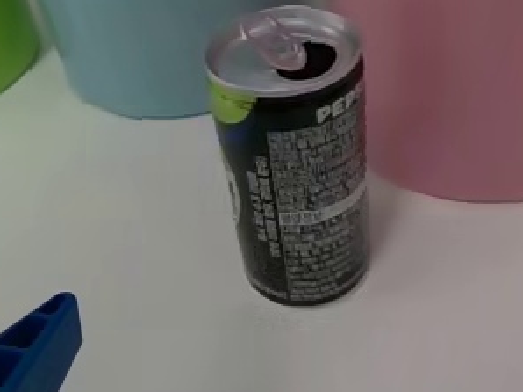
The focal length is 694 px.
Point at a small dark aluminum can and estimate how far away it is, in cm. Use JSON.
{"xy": [294, 159], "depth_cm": 22.0}
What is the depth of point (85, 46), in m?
0.356
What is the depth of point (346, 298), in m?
0.269
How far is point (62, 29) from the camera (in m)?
0.359
